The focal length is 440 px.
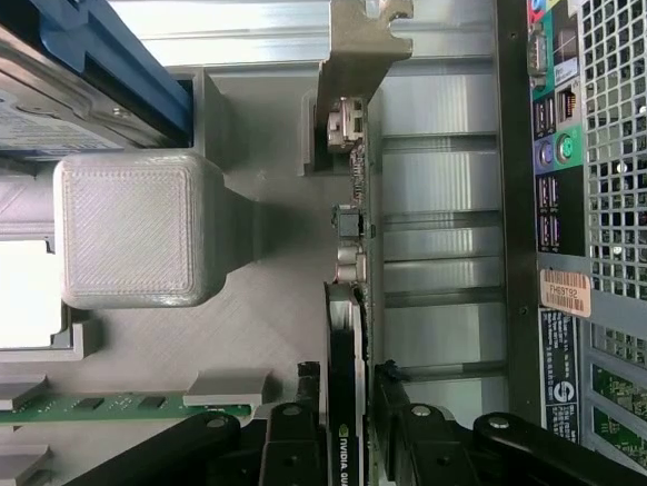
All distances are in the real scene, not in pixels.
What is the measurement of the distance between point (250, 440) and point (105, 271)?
0.049m

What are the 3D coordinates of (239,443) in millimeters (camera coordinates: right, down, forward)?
(-18, 44, 96)

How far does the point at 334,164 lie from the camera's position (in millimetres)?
216

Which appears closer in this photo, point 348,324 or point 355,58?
point 355,58

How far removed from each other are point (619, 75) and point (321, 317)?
0.522 ft

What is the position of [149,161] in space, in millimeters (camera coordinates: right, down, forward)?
(-31, -15, 79)

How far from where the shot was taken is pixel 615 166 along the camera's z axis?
153 millimetres

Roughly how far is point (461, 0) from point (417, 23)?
0.026 meters

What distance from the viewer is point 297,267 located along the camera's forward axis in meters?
0.222

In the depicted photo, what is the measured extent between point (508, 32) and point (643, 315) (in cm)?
14.0

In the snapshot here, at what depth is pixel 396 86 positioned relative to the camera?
222 mm

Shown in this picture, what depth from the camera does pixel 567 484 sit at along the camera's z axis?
0.263ft

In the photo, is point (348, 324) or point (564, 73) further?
point (564, 73)

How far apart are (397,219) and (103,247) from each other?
16.6 centimetres

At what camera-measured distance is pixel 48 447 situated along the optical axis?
217mm

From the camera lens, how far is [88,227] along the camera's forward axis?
7.8 centimetres

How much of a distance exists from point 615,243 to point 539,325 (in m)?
0.068

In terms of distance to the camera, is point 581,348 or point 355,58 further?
point 581,348

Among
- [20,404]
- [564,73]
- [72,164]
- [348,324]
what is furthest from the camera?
[20,404]

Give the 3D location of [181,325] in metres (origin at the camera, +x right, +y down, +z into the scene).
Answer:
(-0.071, 0.041, 0.219)

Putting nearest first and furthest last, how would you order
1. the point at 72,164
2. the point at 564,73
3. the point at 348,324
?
the point at 72,164 < the point at 348,324 < the point at 564,73

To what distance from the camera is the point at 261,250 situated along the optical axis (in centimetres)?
22.0

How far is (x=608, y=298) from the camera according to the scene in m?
0.160
